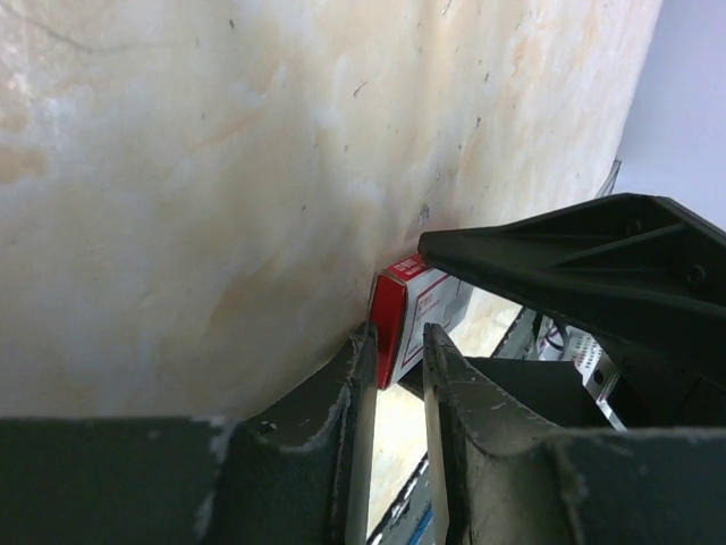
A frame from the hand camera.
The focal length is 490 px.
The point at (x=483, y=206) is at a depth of 0.216 m.
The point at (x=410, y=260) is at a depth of 0.159 m.
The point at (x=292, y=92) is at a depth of 0.093 m.
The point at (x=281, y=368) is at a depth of 0.122 m.
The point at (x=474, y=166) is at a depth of 0.189 m.
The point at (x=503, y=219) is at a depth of 0.252 m.
